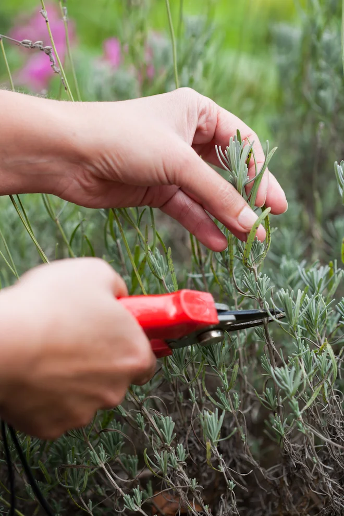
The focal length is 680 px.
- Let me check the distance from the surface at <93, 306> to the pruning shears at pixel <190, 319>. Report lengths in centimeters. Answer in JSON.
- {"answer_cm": 7.0}
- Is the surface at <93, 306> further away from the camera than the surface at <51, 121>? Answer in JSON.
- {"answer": false}
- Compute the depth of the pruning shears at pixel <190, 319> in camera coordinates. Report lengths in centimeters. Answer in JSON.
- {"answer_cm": 48.0}
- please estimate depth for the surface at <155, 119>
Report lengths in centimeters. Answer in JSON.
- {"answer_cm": 55.5}
